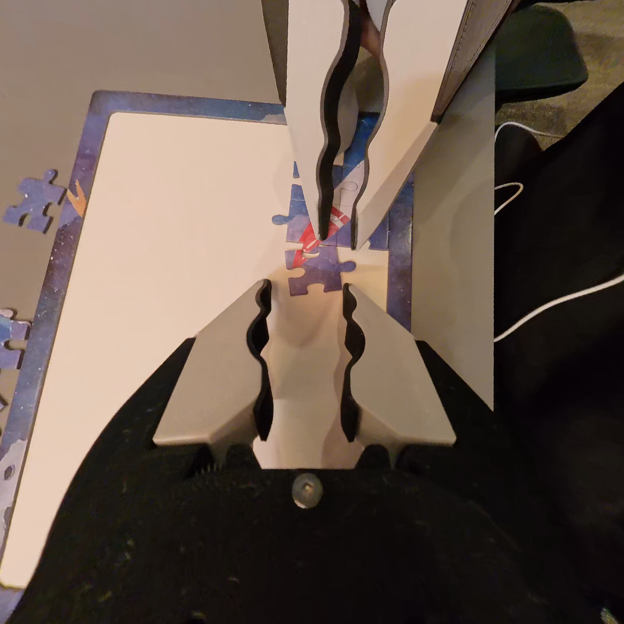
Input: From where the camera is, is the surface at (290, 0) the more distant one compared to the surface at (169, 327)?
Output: Nope
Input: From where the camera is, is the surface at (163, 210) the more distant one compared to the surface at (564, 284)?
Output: Yep
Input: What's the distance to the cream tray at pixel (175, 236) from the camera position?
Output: By my estimate, the cream tray at pixel (175, 236) is 160 mm from the camera.
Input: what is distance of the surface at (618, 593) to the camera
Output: The camera depth at the surface at (618, 593) is 152 mm.
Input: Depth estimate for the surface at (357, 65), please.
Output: The camera sees the surface at (357, 65) at a depth of 181 mm.
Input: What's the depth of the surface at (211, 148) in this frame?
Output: The camera depth at the surface at (211, 148) is 169 mm.
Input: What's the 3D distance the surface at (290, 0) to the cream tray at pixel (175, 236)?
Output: As the crow flies, the surface at (290, 0) to the cream tray at pixel (175, 236) is 120 mm.
